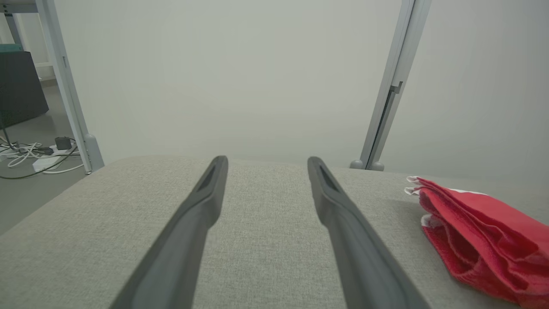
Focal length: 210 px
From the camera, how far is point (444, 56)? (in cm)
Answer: It's roughly 55.0 centimeters from the lens.
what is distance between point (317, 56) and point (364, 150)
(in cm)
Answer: Looks like 33.7 centimeters.
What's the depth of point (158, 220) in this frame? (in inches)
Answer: Looks like 10.1 inches.
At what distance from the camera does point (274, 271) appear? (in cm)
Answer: The depth is 20.4 centimeters.
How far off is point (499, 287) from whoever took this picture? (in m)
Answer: Around 0.167 meters.
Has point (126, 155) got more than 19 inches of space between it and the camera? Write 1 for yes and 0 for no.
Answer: 1
